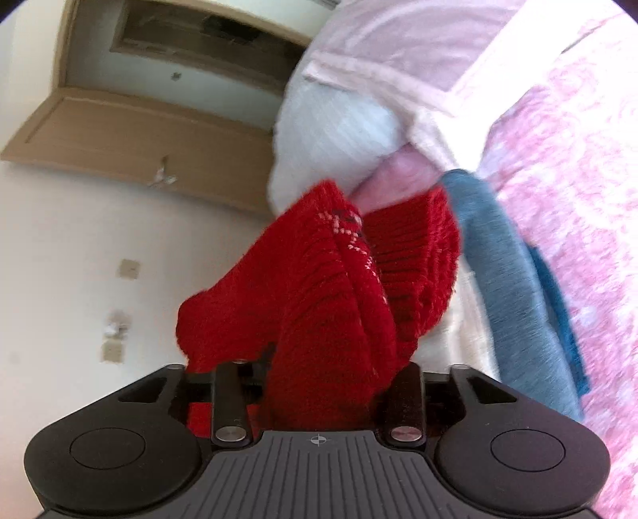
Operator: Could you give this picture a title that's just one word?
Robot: Laundry
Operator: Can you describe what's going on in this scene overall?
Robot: A dark gripper is holding up a bright red knitted item above a bed with a mottled pink cover. Folded blue and white fabrics lie on the bed near some pillows, and a wooden door stands in a white wall on the left.
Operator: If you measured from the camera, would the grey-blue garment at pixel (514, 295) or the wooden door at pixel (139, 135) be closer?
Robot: The grey-blue garment is in front.
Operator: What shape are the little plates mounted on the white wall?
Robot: They are roughly square.
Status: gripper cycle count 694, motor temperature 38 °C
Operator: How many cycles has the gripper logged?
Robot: 694 cycles
